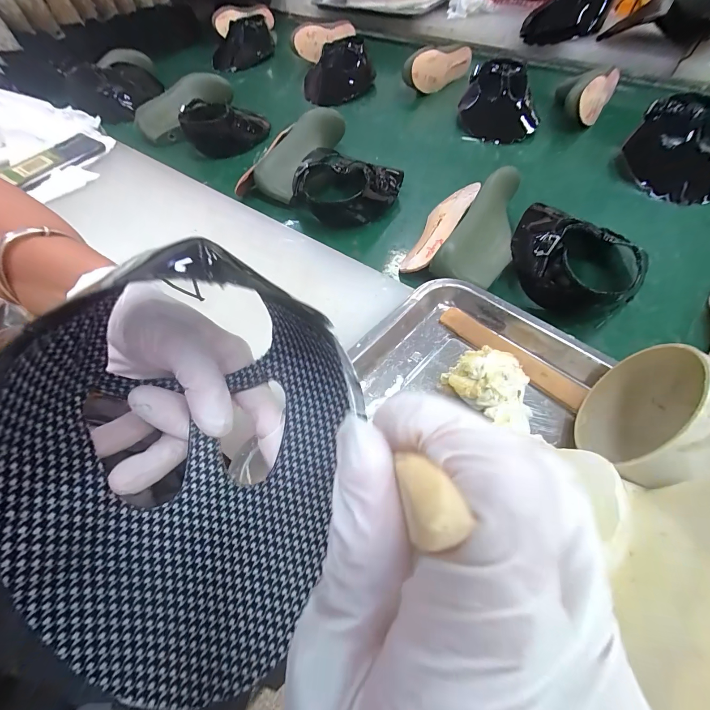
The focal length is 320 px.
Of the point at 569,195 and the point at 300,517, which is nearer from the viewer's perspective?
the point at 300,517

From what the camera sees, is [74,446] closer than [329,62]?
Yes

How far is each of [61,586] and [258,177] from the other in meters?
0.55

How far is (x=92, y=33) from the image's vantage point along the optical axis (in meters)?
0.82

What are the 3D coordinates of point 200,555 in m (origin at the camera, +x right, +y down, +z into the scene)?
(-0.078, 0.101, 0.163)

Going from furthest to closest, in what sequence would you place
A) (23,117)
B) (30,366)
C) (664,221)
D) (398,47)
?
1. (398,47)
2. (23,117)
3. (664,221)
4. (30,366)

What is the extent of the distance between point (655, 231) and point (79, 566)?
2.150 ft

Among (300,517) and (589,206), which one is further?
(589,206)

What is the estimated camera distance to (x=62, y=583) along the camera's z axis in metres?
0.14

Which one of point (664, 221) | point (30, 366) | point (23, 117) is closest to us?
point (30, 366)

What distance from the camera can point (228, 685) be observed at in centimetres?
14.7

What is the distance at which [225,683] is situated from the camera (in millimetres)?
147

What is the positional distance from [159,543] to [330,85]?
39.85 inches

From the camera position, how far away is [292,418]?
191 mm

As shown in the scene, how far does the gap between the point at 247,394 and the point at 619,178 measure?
64.4 centimetres

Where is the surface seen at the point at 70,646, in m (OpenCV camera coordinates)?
(-0.119, 0.122, 0.135)

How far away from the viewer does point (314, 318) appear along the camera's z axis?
0.524 ft

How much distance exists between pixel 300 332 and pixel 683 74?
3.117ft

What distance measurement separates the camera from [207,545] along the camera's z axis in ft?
0.54

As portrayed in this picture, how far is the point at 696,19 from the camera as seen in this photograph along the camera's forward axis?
54.8 centimetres

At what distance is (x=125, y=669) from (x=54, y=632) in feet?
0.11

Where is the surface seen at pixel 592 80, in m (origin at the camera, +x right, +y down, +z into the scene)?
(0.393, -0.453, 0.532)

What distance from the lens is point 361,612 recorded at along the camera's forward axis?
65 mm
